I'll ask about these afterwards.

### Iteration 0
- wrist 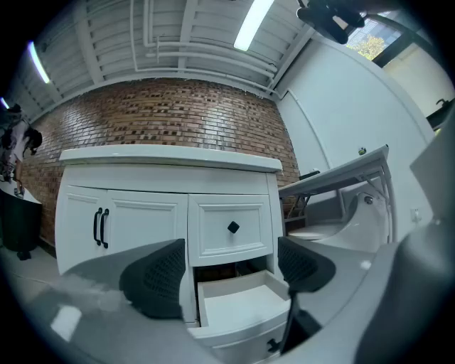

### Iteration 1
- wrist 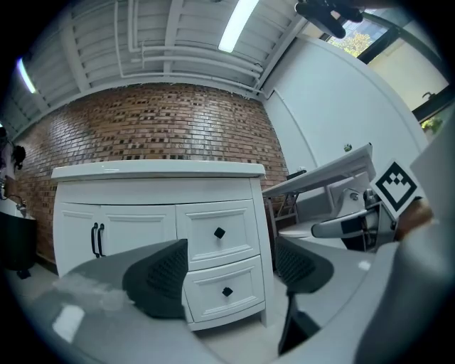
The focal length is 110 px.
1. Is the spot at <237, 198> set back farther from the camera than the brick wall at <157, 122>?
nope
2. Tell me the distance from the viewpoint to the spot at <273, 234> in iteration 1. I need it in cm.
about 78.6 cm
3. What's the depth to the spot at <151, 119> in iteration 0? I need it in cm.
about 83.9 cm
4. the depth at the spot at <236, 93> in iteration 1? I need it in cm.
about 147.8 cm
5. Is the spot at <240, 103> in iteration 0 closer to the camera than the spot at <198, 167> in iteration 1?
nope
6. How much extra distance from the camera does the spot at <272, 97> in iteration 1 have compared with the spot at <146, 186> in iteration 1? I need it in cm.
about 106.7 cm
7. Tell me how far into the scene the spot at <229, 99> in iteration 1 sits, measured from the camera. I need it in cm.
about 135.4 cm
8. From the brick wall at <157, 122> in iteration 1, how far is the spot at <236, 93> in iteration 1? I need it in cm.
about 135.0 cm
